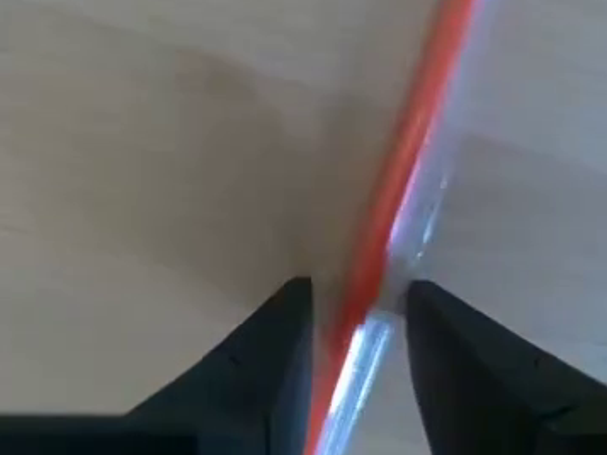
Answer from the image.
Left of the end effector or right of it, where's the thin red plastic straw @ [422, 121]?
right
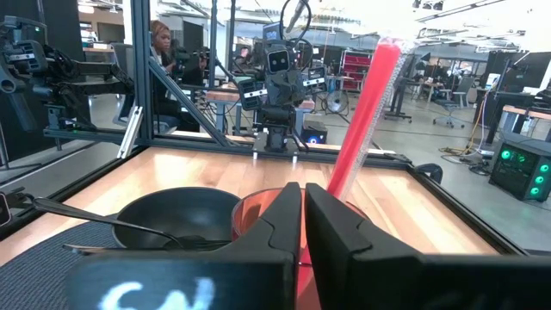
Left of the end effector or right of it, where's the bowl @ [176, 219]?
left
